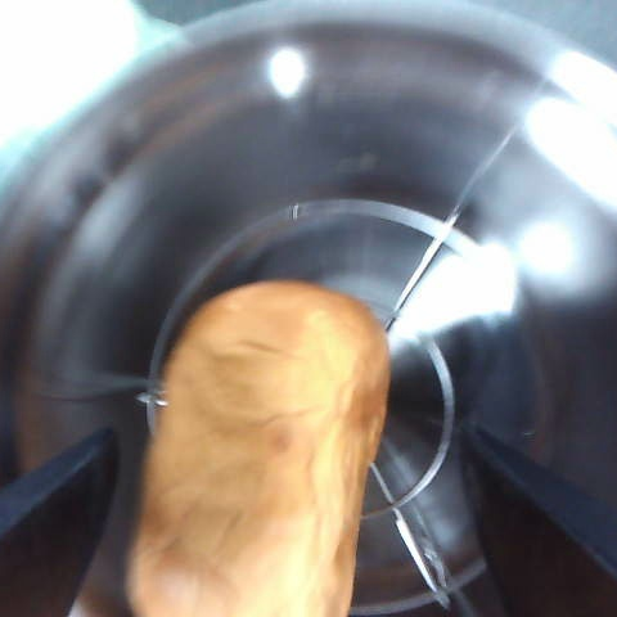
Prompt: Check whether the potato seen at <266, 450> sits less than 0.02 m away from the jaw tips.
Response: Yes.

